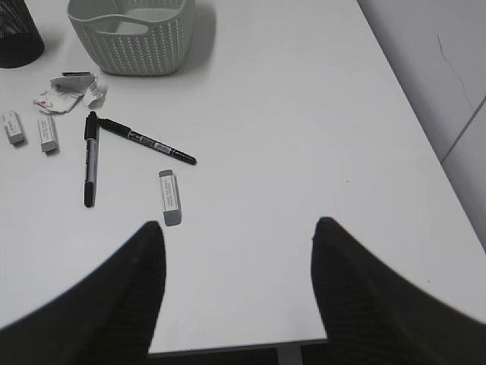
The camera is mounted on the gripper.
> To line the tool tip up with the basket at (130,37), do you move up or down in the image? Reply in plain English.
In the picture, up.
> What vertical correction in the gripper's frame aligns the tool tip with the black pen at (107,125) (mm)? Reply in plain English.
You'd move 69 mm down.
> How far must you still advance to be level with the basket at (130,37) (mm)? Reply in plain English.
393 mm more.
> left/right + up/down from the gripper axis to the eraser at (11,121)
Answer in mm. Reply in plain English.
Move 274 mm left and 64 mm down.
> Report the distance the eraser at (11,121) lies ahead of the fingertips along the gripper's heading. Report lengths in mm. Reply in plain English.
350 mm ahead.
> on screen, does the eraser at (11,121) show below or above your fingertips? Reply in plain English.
In the shot, the eraser at (11,121) is above the fingertips.
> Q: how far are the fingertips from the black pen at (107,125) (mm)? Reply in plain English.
About 388 mm straight-line.
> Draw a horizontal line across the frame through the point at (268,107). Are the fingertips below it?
Yes.
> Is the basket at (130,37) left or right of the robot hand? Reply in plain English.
Left, judging by the image.
